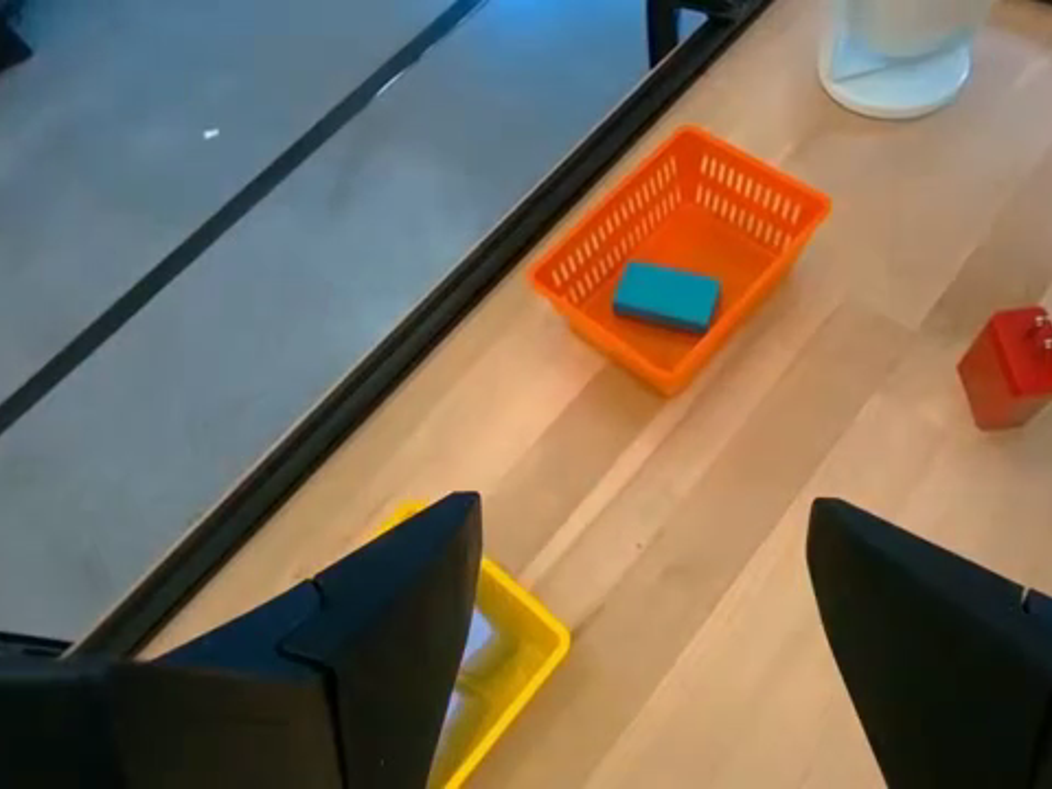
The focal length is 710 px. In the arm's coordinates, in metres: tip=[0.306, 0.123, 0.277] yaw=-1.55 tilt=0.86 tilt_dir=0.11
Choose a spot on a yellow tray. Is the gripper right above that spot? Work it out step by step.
Yellow tray: at (509, 610)
Going straight down, the gripper lands at: (658, 710)
Error right in the picture ≈ -0.073 m
Error up in the picture ≈ 0.047 m
Picture right, in the arm's axes = (cos(yaw), sin(yaw)) = (cos(-1.55), sin(-1.55)) = (0.021, -1.000)
Picture up, in the arm's axes = (-sin(yaw), cos(yaw)) = (1.000, 0.021)
Move = error right * picture right + error up * picture up = -0.073 * (0.021, -1.000) + 0.047 * (1.000, 0.021) = (0.045, 0.074) m
Target = tip + move = (0.306, 0.123) + (0.045, 0.074) = (0.351, 0.197) m
Distance to move = sqrt(0.045^2 + 0.074^2) = 0.087 m
Lined up (within 0.02 m)? 0.087 >= 0.02, so no
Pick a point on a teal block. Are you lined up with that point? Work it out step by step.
Teal block: at (669, 296)
Going straight down, the gripper lands at: (658, 710)
Error right in the picture ≈ 0.021 m
Error up in the picture ≈ 0.233 m
Picture right, in the arm's axes = (cos(yaw), sin(yaw)) = (cos(-1.55), sin(-1.55)) = (0.021, -1.000)
Picture up, in the arm's axes = (-sin(yaw), cos(yaw)) = (1.000, 0.021)
Move = error right * picture right + error up * picture up = 0.021 * (0.021, -1.000) + 0.233 * (1.000, 0.021) = (0.233, -0.016) m
Target = tip + move = (0.306, 0.123) + (0.233, -0.016) = (0.539, 0.107) m
Distance to move = sqrt(0.233^2 + (-0.016)^2) = 0.234 m
Lined up (within 0.02 m)? 0.234 >= 0.02, so no
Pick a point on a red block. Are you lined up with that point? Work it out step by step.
Red block: at (1015, 371)
Going straight down, the gripper lands at: (658, 710)
Error right in the picture ≈ 0.190 m
Error up in the picture ≈ 0.149 m
Picture right, in the arm's axes = (cos(yaw), sin(yaw)) = (cos(-1.55), sin(-1.55)) = (0.021, -1.000)
Picture up, in the arm's axes = (-sin(yaw), cos(yaw)) = (1.000, 0.021)
Move = error right * picture right + error up * picture up = 0.190 * (0.021, -1.000) + 0.149 * (1.000, 0.021) = (0.153, -0.187) m
Target = tip + move = (0.306, 0.123) + (0.153, -0.187) = (0.459, -0.064) m
Distance to move = sqrt(0.153^2 + (-0.187)^2) = 0.242 m
Lined up (within 0.02 m)? 0.242 >= 0.02, so no
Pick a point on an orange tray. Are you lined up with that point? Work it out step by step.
Orange tray: at (709, 215)
Going straight down, the gripper lands at: (658, 710)
Error right in the picture ≈ 0.052 m
Error up in the picture ≈ 0.308 m
Picture right, in the arm's axes = (cos(yaw), sin(yaw)) = (cos(-1.55), sin(-1.55)) = (0.021, -1.000)
Picture up, in the arm's axes = (-sin(yaw), cos(yaw)) = (1.000, 0.021)
Move = error right * picture right + error up * picture up = 0.052 * (0.021, -1.000) + 0.308 * (1.000, 0.021) = (0.309, -0.046) m
Target = tip + move = (0.306, 0.123) + (0.309, -0.046) = (0.615, 0.077) m
Distance to move = sqrt(0.309^2 + (-0.046)^2) = 0.312 m
Lined up (within 0.02 m)? 0.312 >= 0.02, so no
